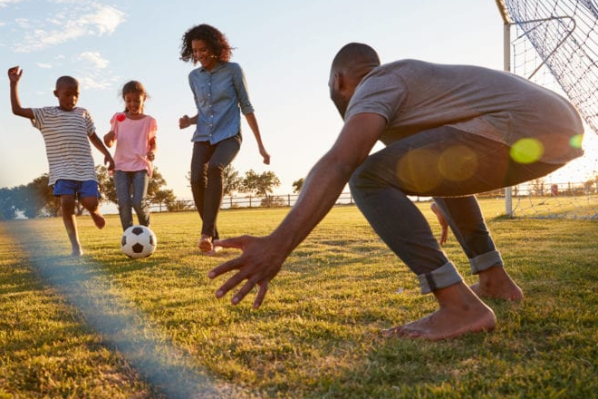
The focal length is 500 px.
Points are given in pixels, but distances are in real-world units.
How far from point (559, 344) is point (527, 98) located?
41.0 inches

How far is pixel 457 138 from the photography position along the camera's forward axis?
215cm

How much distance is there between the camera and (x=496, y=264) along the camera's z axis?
9.49ft

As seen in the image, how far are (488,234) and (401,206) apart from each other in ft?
3.43

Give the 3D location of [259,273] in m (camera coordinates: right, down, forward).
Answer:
(-0.12, 0.22, 1.52)

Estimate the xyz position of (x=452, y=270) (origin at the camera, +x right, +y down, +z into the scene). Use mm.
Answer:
(672, 311, 2212)

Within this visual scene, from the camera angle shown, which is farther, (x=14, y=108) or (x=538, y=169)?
(x=14, y=108)

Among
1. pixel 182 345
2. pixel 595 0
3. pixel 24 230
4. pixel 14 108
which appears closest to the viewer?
pixel 182 345

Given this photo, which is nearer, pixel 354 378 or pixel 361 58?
pixel 354 378

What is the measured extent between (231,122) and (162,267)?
1.69 meters

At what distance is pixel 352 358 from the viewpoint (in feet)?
6.27

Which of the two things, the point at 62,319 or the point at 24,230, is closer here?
the point at 62,319

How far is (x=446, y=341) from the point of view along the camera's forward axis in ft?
6.87

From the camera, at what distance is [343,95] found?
7.75 feet

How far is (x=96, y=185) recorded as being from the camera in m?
5.69

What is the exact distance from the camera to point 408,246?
7.19 feet

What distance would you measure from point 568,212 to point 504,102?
1123cm

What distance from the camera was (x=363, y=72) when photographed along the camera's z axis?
7.59 feet

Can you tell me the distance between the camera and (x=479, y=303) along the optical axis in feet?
7.35

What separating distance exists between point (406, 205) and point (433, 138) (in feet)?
1.02

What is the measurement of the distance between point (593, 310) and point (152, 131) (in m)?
5.03

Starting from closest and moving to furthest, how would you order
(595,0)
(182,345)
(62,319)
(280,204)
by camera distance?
(182,345) < (62,319) < (595,0) < (280,204)

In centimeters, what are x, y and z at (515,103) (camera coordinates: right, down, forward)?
(95, -42, 220)
